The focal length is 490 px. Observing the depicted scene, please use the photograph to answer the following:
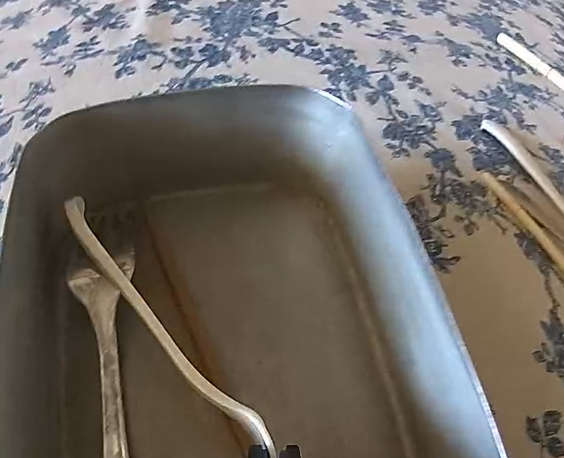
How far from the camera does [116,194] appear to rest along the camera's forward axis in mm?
199

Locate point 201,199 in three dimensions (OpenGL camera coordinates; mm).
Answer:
(-35, 13, -212)

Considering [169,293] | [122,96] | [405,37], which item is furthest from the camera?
[405,37]

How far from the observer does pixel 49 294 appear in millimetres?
161

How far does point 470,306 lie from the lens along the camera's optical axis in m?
0.190

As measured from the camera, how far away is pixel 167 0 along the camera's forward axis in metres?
0.375

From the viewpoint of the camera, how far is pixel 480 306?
0.190 meters

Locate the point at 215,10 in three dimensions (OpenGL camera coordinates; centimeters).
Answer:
(-5.0, 17.6, -36.2)

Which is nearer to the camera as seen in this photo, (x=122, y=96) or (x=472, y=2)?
(x=122, y=96)

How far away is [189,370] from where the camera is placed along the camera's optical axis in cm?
15.7

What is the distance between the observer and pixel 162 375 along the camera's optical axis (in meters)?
0.159

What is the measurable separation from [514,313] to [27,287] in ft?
0.614

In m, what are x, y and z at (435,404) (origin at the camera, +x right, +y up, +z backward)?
(0.046, -0.051, -0.134)

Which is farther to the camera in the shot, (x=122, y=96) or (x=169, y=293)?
(x=122, y=96)

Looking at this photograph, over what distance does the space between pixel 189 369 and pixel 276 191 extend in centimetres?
9.2

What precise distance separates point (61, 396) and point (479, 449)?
132mm

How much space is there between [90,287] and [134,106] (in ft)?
0.231

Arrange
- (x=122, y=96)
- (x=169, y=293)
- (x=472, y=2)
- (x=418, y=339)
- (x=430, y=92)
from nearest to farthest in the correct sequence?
1. (x=418, y=339)
2. (x=169, y=293)
3. (x=122, y=96)
4. (x=430, y=92)
5. (x=472, y=2)

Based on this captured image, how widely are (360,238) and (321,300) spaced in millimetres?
29

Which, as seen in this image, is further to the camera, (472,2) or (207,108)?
(472,2)

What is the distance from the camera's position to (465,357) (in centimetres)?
11.4

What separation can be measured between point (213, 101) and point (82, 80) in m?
0.147

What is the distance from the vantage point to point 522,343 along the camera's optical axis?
0.180 metres
